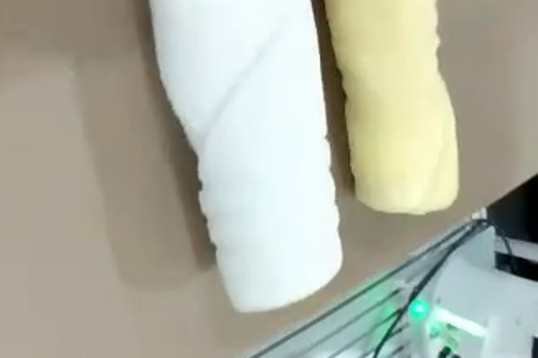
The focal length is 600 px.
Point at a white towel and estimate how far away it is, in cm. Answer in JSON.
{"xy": [236, 43], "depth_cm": 28.9}
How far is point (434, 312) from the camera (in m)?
0.798
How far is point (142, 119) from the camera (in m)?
0.333
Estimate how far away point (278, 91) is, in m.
0.304
